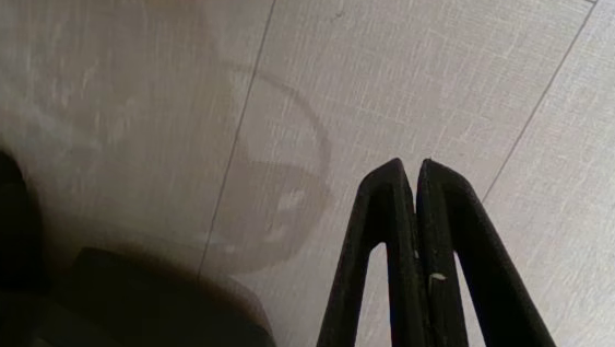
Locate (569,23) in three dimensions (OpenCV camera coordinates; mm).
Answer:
(174, -99, 467)

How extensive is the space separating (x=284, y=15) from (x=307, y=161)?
0.386 ft

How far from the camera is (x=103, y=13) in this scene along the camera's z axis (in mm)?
500

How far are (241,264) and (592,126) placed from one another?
1.006 ft

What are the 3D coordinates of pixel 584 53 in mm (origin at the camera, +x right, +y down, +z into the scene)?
(189, -81, 477)

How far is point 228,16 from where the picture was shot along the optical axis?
49.1 centimetres

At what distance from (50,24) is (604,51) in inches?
14.92

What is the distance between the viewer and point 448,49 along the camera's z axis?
0.487 meters

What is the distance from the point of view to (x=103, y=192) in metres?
0.588

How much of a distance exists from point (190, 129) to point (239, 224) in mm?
95

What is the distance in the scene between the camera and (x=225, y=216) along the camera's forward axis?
59.1 centimetres

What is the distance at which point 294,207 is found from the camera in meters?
0.578

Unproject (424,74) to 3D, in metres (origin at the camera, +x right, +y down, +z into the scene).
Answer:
(0.083, -0.068, 0.500)

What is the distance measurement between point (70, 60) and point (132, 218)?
14.3cm

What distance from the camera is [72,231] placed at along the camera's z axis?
616 mm

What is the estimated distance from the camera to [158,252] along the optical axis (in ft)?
2.036

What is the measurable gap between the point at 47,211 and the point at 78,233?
0.030 m

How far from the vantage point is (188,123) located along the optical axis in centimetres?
54.4
